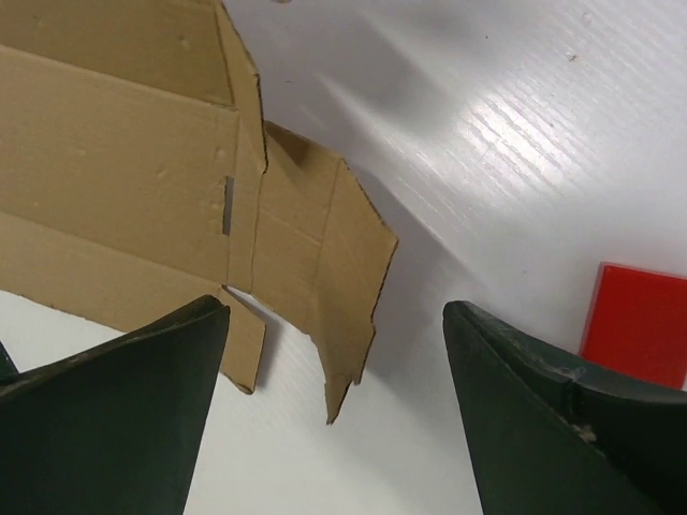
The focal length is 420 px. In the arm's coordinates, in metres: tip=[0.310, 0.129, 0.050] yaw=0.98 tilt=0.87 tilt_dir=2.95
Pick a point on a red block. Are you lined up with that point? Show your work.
Red block: pixel (636, 337)
Going straight down, the gripper lands at: (374, 289)
Error right in the picture: about 0.095 m
Error up in the picture: about -0.006 m
Picture right, in the arm's axes = (cos(yaw), sin(yaw)) = (cos(0.98), sin(0.98)) = (0.557, 0.830)
Picture up, in the arm's axes = (-sin(yaw), cos(yaw)) = (-0.830, 0.557)
Move = error right * picture right + error up * picture up = 0.095 * (0.557, 0.830) + (-0.006) * (-0.830, 0.557) = (0.058, 0.076) m
New position = tip + move = (0.310, 0.129) + (0.058, 0.076) = (0.368, 0.205) m
Distance to move = sqrt(0.058^2 + 0.076^2) = 0.096 m
Lined up (within 0.02 m)? 0.096 >= 0.02, so no
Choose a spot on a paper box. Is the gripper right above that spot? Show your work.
Paper box: pixel (82, 233)
Going straight down, the gripper lands at: (374, 289)
Error right in the picture: about -0.175 m
Error up in the picture: about 0.022 m
Picture right, in the arm's axes = (cos(yaw), sin(yaw)) = (cos(0.98), sin(0.98)) = (0.557, 0.830)
Picture up, in the arm's axes = (-sin(yaw), cos(yaw)) = (-0.830, 0.557)
Move = error right * picture right + error up * picture up = -0.175 * (0.557, 0.830) + 0.022 * (-0.830, 0.557) = (-0.116, -0.133) m
New position = tip + move = (0.310, 0.129) + (-0.116, -0.133) = (0.194, -0.004) m
Distance to move = sqrt((-0.116)^2 + (-0.133)^2) = 0.176 m
Lined up (within 0.02 m)? 0.176 >= 0.02, so no
